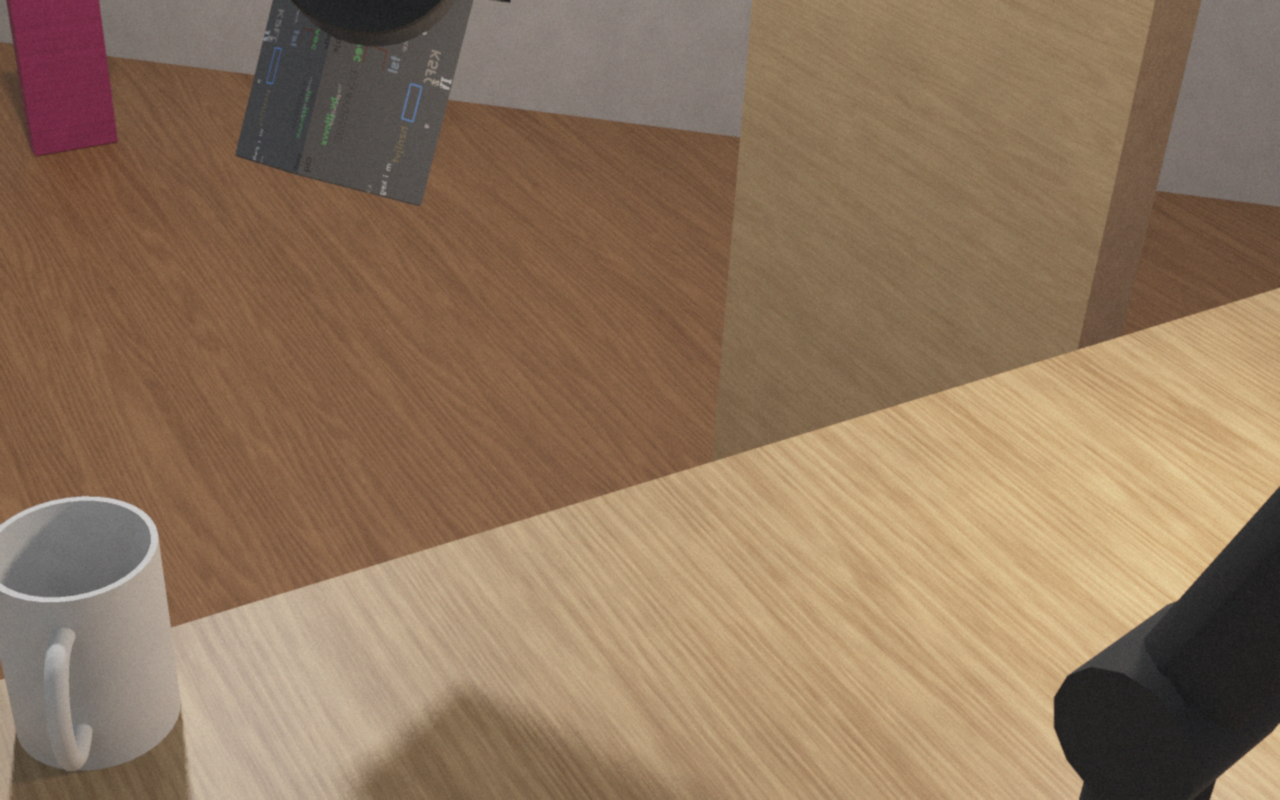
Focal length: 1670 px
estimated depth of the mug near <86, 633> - 729 millimeters
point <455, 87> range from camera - 3746 millimeters
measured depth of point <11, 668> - 748 millimeters
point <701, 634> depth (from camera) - 871 millimeters
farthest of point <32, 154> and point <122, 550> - point <32, 154>
